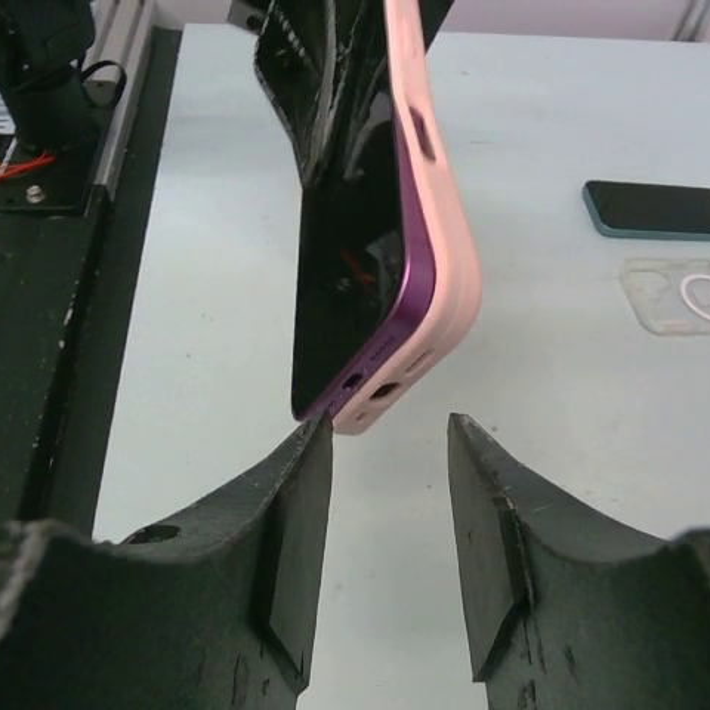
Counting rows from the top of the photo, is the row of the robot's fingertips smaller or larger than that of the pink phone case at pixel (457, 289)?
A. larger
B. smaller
A
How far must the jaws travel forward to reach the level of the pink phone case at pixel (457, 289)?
7 mm.
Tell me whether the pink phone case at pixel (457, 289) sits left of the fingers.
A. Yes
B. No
B
